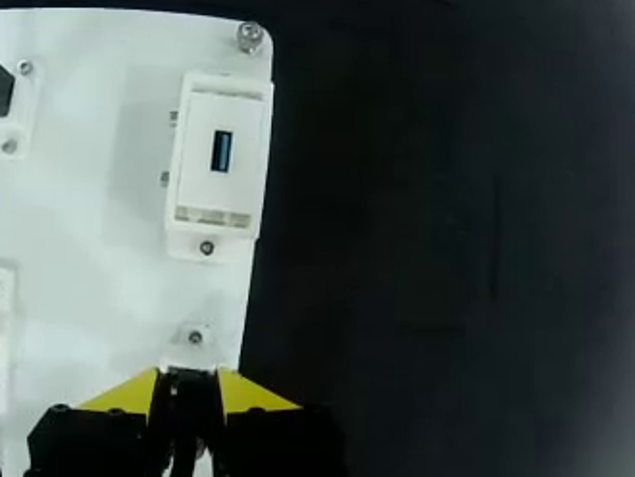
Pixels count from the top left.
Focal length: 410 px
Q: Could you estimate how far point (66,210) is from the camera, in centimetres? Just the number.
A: 12.1
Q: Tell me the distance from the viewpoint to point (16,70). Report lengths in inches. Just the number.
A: 4.5
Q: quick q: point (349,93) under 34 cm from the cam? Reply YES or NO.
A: YES
